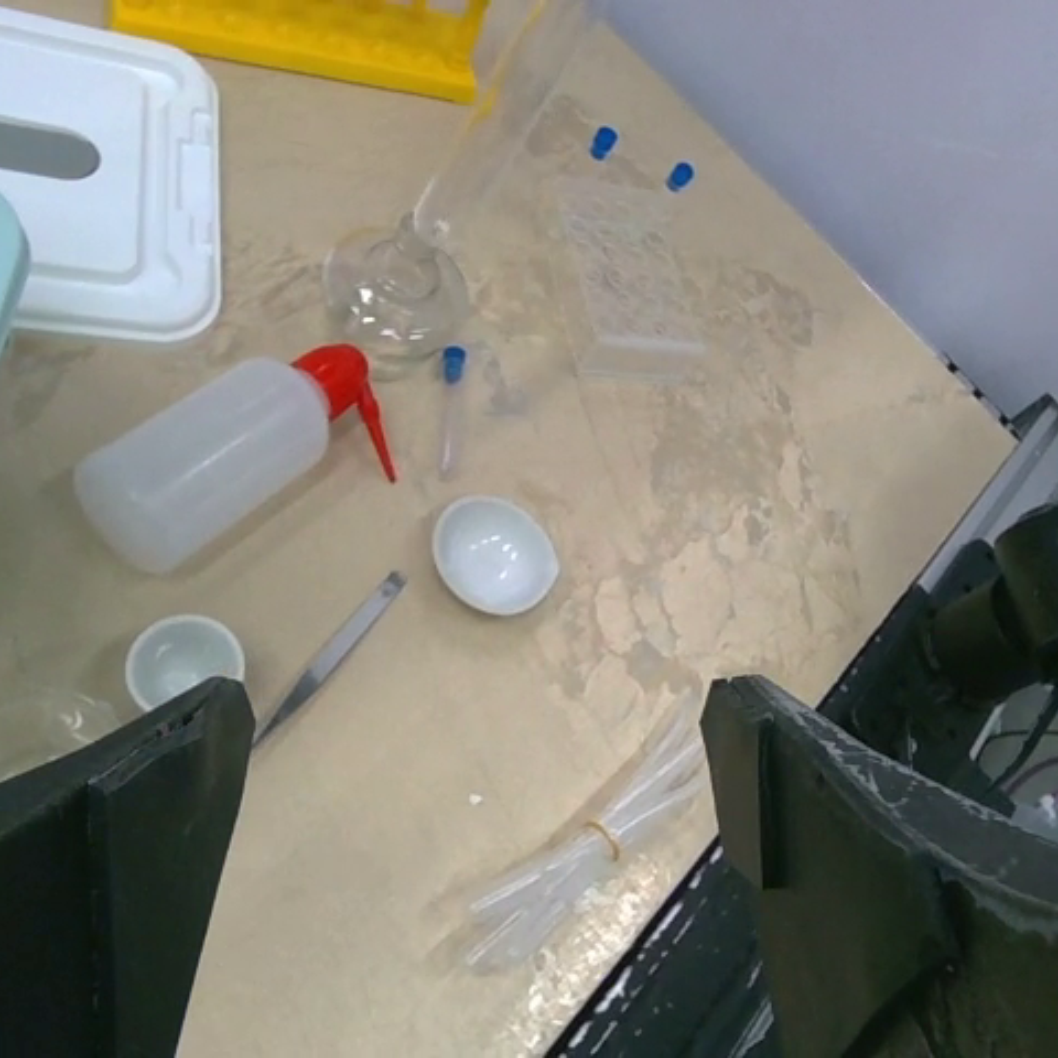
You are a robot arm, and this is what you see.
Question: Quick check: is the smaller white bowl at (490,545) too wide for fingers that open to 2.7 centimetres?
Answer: yes

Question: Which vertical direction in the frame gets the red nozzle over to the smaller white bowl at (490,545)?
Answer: down

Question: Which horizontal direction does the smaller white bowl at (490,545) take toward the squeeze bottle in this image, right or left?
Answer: left

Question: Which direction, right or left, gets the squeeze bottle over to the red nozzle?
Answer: right

